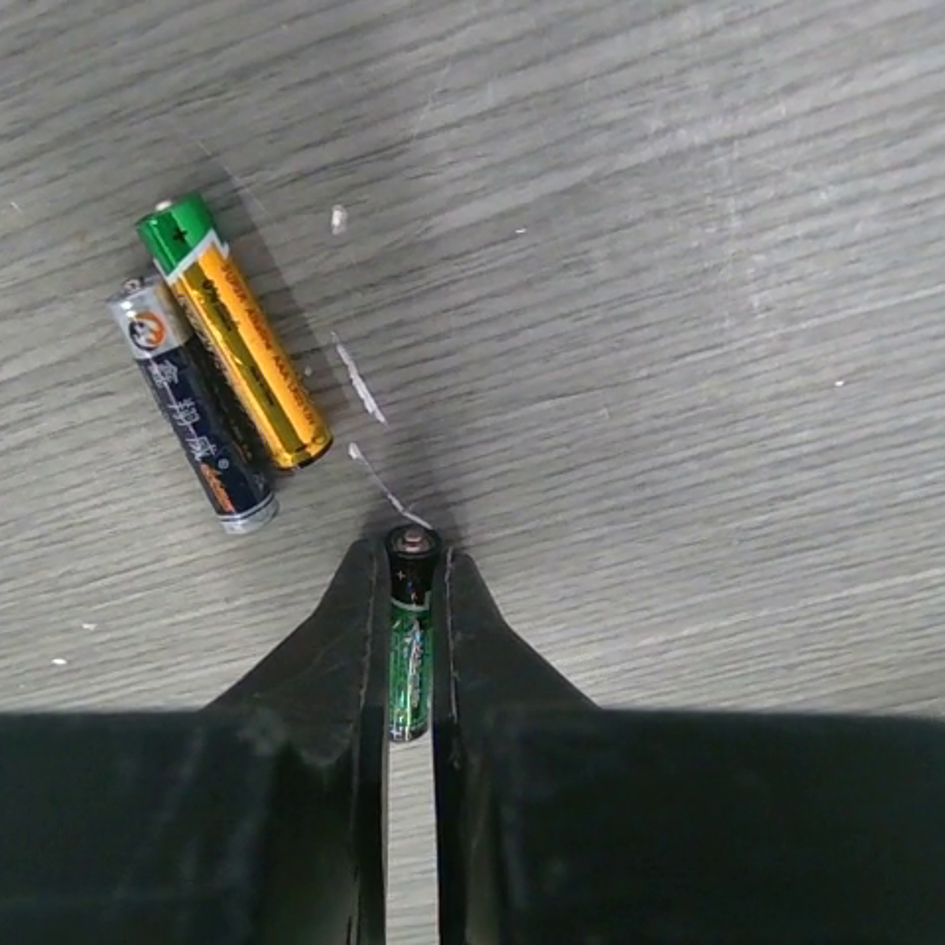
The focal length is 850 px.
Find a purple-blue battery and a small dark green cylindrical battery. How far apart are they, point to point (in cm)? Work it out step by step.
Purple-blue battery: at (170, 355), depth: about 12.5 cm
Small dark green cylindrical battery: at (414, 542), depth: about 14.0 cm
Difference in the image plane: about 4.6 cm
Depth difference = 14.0 - 12.5 = 1.5 cm
Straight-line distance = sqrt(difference in the image plane^2 + depth difference^2) = sqrt(4.6^2 + 1.5^2) = 4.8 cm
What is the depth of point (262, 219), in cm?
12.5
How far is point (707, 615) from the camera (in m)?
0.16
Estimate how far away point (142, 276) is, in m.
0.13
